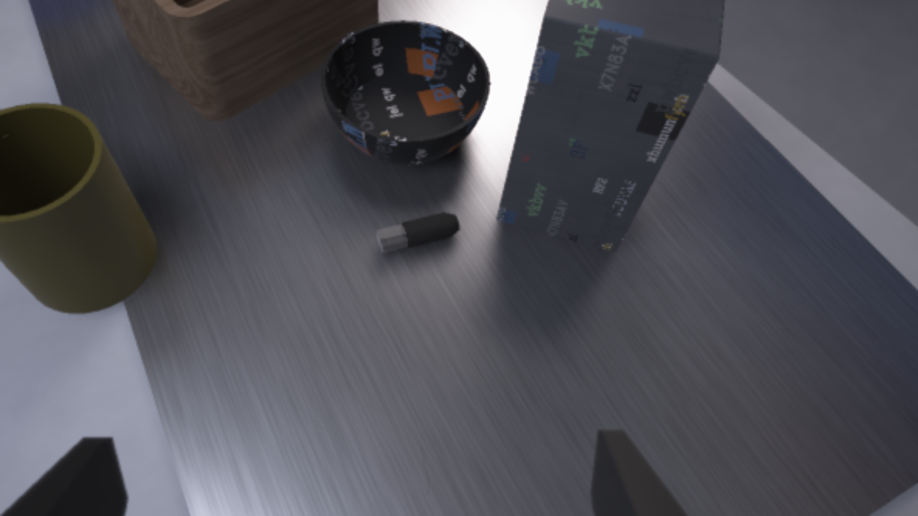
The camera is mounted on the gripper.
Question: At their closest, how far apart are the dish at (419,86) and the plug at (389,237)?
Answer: 1.4 inches

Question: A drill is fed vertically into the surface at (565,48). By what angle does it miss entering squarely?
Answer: 90°

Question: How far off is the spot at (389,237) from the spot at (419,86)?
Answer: 5.1 inches

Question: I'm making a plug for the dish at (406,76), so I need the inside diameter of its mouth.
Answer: 3.8 inches

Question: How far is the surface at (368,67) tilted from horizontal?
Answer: 64°

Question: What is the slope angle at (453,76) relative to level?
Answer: 64°

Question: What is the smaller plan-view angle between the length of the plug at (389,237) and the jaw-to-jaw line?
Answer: 18°

